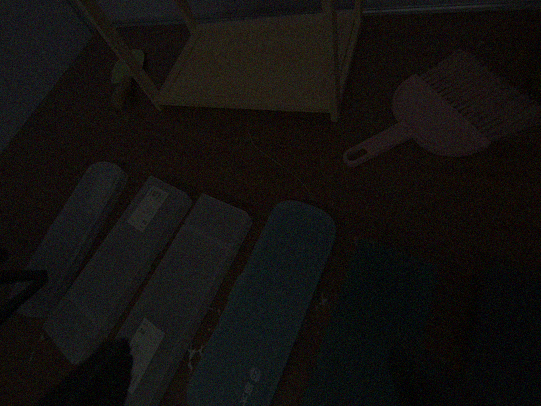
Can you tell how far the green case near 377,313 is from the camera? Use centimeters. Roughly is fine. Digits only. 24
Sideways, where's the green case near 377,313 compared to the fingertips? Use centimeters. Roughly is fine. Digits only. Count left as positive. -11
